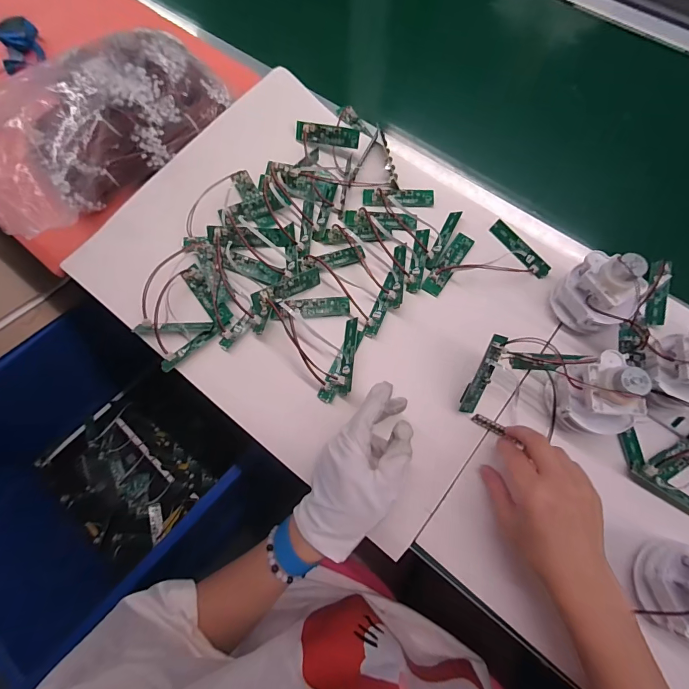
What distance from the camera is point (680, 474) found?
0.348 metres

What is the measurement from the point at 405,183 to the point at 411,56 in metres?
0.788

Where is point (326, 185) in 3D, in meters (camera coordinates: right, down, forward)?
(-0.022, -0.198, 0.460)

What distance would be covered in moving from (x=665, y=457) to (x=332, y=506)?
12.70 inches

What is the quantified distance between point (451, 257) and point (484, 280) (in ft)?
0.151

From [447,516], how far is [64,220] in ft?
1.658

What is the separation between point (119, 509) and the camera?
75.7cm

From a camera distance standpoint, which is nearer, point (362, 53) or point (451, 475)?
point (451, 475)

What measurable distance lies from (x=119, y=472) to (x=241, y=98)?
2.456 ft

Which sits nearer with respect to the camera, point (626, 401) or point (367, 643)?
point (626, 401)

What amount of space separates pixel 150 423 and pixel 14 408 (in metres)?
0.233

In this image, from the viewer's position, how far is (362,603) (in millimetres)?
412

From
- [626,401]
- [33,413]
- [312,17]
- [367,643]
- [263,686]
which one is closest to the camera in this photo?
[263,686]

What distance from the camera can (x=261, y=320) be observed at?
0.394 m

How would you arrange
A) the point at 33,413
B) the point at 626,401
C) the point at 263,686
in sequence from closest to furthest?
the point at 263,686
the point at 626,401
the point at 33,413

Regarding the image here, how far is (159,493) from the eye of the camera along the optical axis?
0.767 m

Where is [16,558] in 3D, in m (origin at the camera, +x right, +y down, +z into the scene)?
(-0.636, 0.415, 0.714)

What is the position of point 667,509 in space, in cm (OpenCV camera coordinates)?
(29.6, 15.1, 33.8)

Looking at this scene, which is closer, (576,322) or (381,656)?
(381,656)

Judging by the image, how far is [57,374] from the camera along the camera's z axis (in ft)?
2.306

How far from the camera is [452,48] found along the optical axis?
0.947 m

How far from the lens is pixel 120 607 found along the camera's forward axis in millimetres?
327

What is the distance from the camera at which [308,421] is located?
37.8cm
